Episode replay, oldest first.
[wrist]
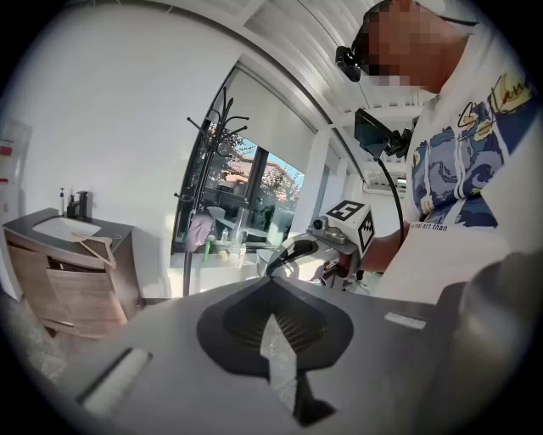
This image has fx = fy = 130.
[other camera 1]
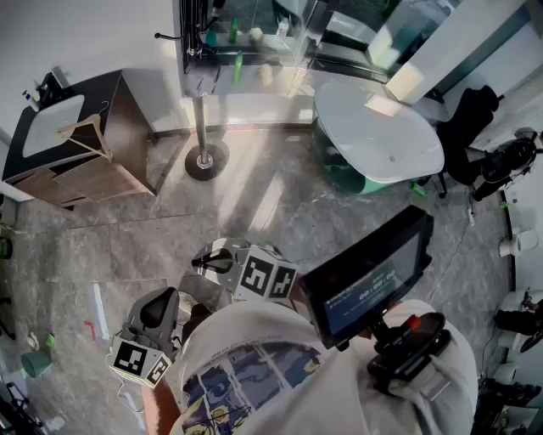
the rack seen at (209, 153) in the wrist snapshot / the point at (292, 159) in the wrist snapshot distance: 1.32 m
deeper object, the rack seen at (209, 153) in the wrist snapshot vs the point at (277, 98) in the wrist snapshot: the point at (277, 98) in the wrist snapshot
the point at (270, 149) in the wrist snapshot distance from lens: 1.44 m
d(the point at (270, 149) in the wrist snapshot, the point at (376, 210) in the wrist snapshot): 3.91 m
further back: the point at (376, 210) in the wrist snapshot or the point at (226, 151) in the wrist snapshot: the point at (376, 210) in the wrist snapshot
